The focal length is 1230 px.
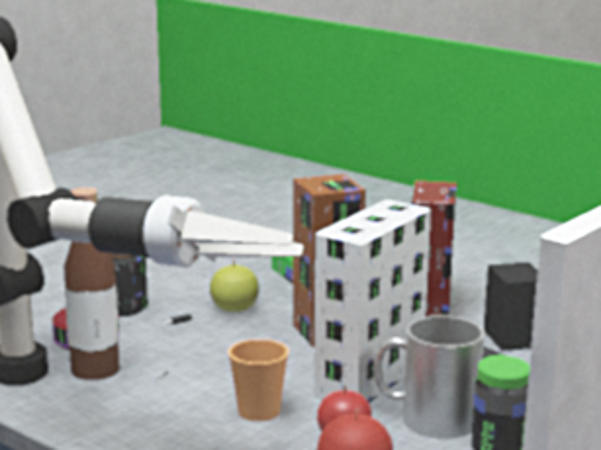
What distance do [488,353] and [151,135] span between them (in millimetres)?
1257

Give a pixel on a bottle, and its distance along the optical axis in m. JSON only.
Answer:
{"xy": [91, 306], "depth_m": 1.471}

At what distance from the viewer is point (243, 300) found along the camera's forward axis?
1678 mm

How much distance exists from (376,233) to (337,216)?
0.17 m

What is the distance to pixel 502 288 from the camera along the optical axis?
1.57m

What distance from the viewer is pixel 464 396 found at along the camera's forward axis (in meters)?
1.35

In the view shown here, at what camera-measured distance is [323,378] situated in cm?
144.0

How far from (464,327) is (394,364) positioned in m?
0.12

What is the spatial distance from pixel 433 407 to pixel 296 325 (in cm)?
33.7

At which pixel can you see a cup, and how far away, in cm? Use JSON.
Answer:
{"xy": [259, 378], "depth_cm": 137.5}

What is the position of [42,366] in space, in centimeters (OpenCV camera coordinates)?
(-31.1, 17.1, 149.5)

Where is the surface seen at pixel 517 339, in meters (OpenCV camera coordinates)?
(0.282, 0.148, 1.585)

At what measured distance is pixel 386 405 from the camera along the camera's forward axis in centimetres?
144.0

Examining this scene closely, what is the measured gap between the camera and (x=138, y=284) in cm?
167.9

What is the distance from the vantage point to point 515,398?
1284 mm

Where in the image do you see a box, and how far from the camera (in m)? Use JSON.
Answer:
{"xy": [509, 306], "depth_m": 1.566}

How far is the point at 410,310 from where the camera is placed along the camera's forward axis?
1.49m

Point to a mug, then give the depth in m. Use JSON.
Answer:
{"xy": [437, 374], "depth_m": 1.339}

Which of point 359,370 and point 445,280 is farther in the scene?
point 445,280
